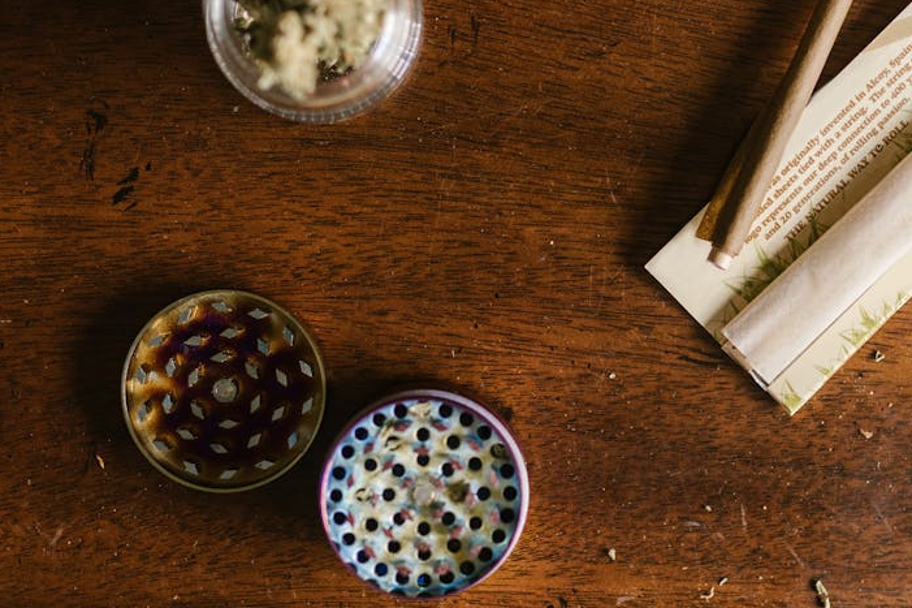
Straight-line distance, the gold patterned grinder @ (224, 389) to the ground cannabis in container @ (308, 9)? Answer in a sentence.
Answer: The Euclidean distance from the gold patterned grinder @ (224, 389) to the ground cannabis in container @ (308, 9) measures 4.1 inches.
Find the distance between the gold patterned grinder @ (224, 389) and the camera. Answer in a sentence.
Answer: From the viewpoint of this photo, the gold patterned grinder @ (224, 389) is 12.3 inches away.
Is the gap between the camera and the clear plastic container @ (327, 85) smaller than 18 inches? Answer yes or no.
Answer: yes
